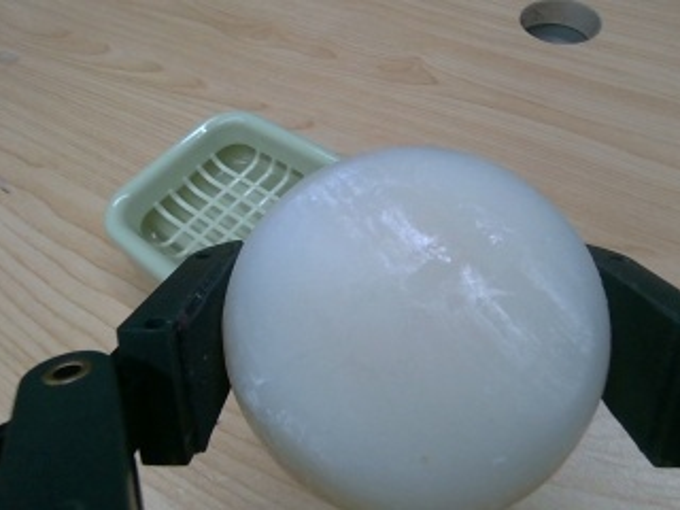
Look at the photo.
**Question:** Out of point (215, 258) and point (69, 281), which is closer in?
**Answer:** point (215, 258)

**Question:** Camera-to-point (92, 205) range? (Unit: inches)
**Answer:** 9.5 inches

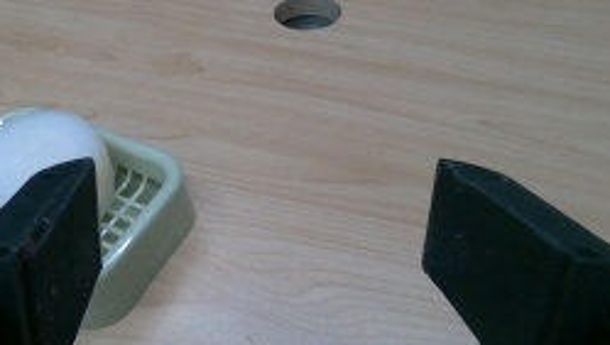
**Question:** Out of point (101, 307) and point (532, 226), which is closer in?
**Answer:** point (532, 226)

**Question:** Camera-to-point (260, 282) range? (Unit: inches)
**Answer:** 9.5 inches

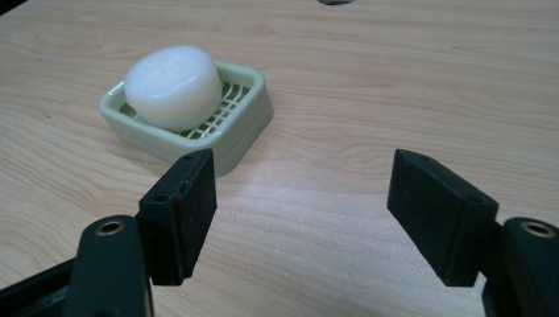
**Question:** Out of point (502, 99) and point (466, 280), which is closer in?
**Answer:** point (466, 280)

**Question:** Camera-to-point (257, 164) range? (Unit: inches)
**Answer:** 8.0 inches

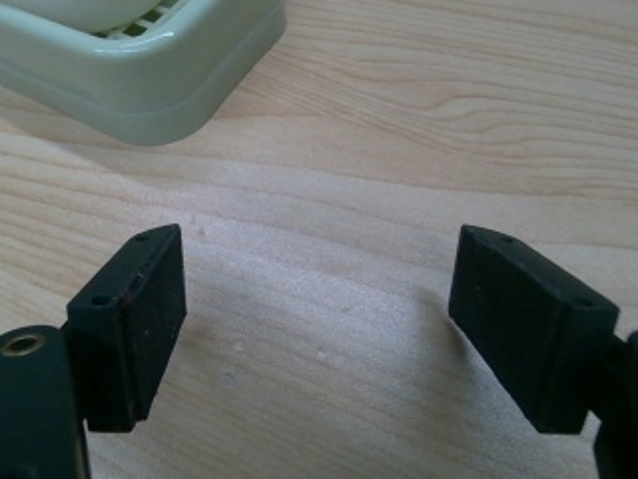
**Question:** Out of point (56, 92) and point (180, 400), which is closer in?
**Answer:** point (180, 400)

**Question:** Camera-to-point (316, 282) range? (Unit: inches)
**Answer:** 4.5 inches

